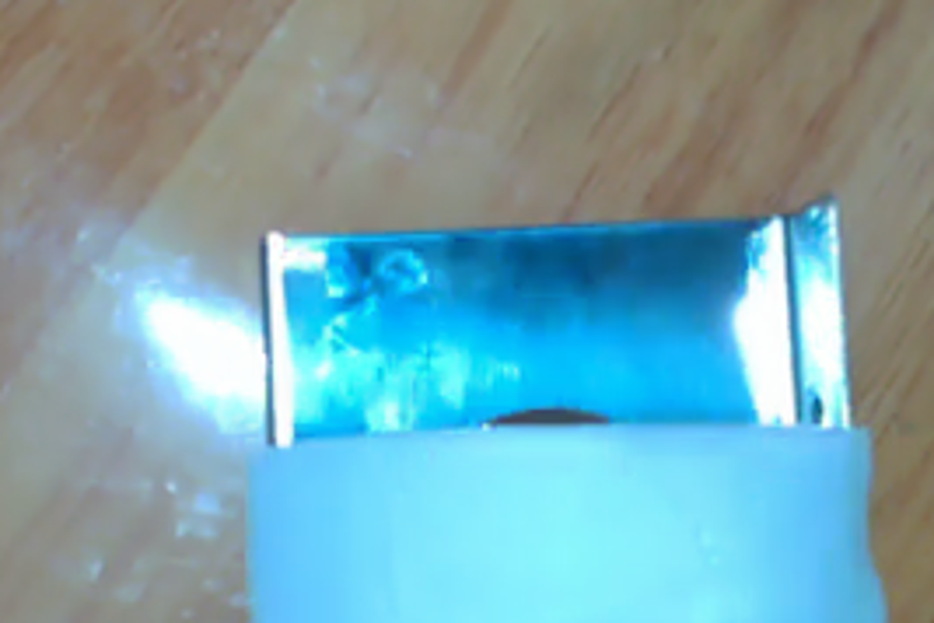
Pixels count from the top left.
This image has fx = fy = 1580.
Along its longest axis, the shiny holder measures 10 centimeters.
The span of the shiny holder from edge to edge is 3 centimeters.
